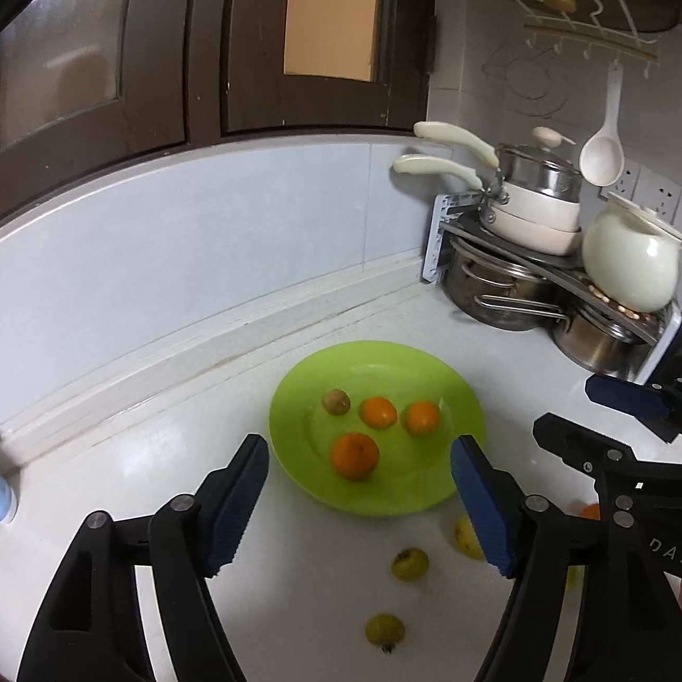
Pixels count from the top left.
> Along the viewing direction, how far away is the round lime-green plastic plate?
1: 7.8 centimetres 2: 4.1 centimetres 3: 14.7 centimetres 4: 27.9 centimetres
4: 27.9 centimetres
> For a 2 centimetres opening, is the stray small orange fruit at (355,453) narrow enough?
1: Yes 2: No
2: No
> Measure the straight-line distance from the round lime-green plastic plate at (411,479) to the small round brown fruit at (335,401).
1: 5.7 centimetres 2: 20.7 centimetres 3: 10.9 centimetres
3: 10.9 centimetres
> ok so the stray small orange fruit at (355,453) and the small round brown fruit at (335,401), which one is further away from the camera in this shot
1: the small round brown fruit 2: the stray small orange fruit
1: the small round brown fruit
